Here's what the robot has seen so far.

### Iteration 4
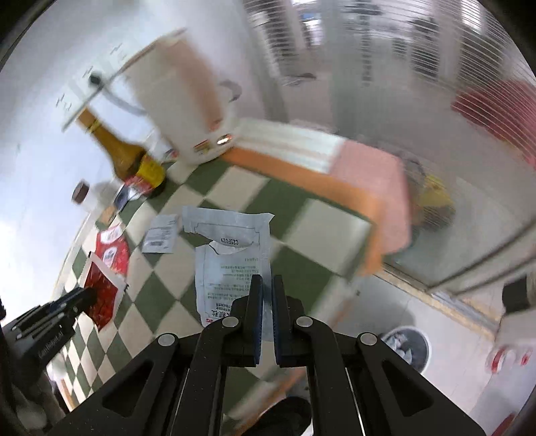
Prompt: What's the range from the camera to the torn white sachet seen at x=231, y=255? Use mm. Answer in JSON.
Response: {"estimate_mm": 135}

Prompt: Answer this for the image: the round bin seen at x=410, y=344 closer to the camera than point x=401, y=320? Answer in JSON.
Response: {"estimate": true}


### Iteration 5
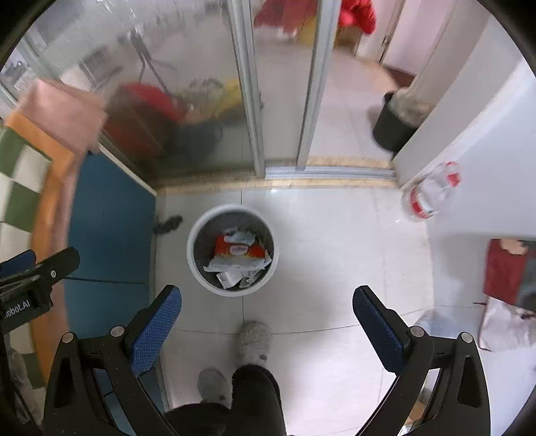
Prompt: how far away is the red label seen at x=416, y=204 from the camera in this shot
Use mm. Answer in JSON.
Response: {"estimate_mm": 712}

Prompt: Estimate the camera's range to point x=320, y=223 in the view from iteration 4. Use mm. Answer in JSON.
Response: {"estimate_mm": 235}

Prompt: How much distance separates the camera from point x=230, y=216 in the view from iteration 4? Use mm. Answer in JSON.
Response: {"estimate_mm": 135}

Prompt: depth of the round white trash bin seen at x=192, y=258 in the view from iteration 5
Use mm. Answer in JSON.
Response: {"estimate_mm": 536}

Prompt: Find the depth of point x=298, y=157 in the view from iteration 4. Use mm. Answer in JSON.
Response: {"estimate_mm": 288}

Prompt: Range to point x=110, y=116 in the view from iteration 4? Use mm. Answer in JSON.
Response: {"estimate_mm": 339}

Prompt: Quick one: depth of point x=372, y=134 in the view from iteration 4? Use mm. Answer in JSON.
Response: {"estimate_mm": 388}

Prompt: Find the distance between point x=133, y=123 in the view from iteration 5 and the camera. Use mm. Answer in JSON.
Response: {"estimate_mm": 498}

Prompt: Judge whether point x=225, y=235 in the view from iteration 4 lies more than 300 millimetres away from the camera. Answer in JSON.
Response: {"estimate": false}

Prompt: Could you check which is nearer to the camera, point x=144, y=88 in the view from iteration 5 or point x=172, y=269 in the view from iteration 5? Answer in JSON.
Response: {"estimate": "point x=144, y=88 in the view from iteration 5"}

